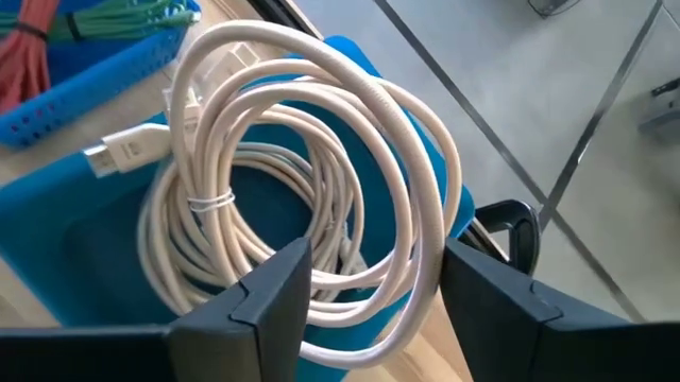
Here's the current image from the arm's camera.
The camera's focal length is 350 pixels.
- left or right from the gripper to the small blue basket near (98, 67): left
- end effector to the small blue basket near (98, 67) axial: 11.8 cm
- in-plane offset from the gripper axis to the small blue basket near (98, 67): 15.8 cm to the left / 5.3 cm up
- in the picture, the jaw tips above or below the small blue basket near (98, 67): below
